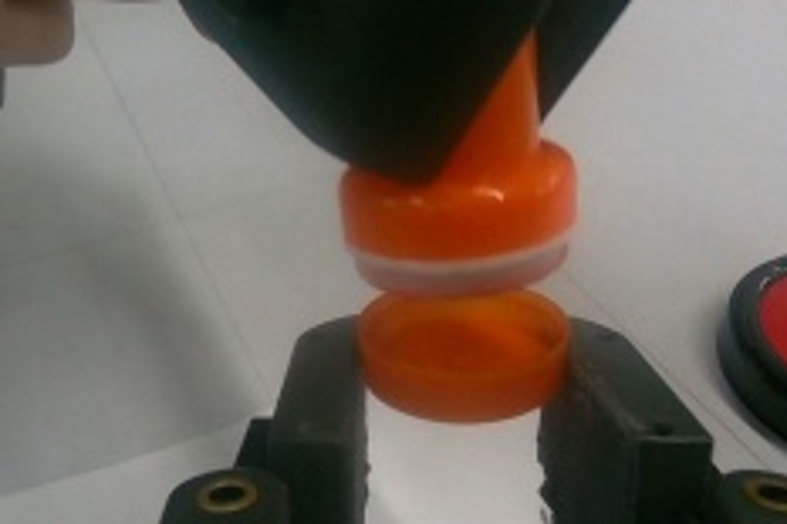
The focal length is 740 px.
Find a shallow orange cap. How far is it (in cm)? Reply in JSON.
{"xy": [464, 356], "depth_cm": 7.3}
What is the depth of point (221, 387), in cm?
18.1
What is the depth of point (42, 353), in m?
0.19
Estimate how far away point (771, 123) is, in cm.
26.8
